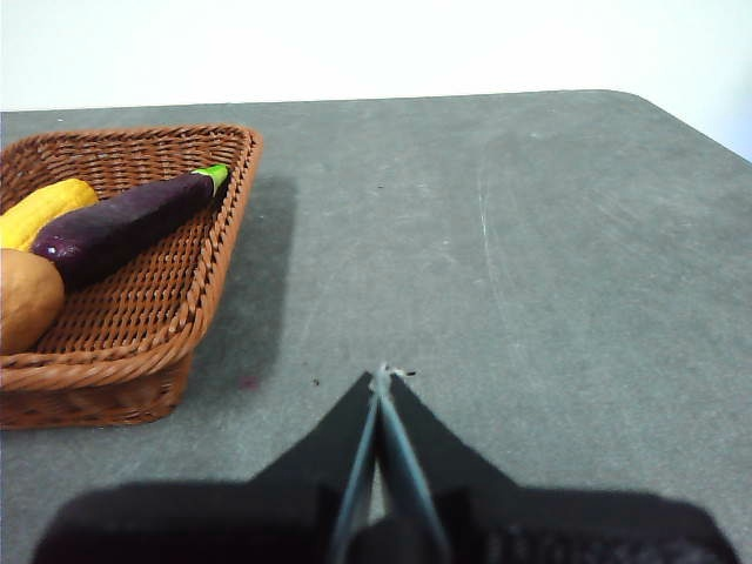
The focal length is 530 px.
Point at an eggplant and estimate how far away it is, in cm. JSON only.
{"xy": [89, 241], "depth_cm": 31.5}
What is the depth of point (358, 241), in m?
0.411
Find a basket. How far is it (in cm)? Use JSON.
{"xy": [111, 364], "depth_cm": 21.4}
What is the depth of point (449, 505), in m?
0.065
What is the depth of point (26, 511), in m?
0.228
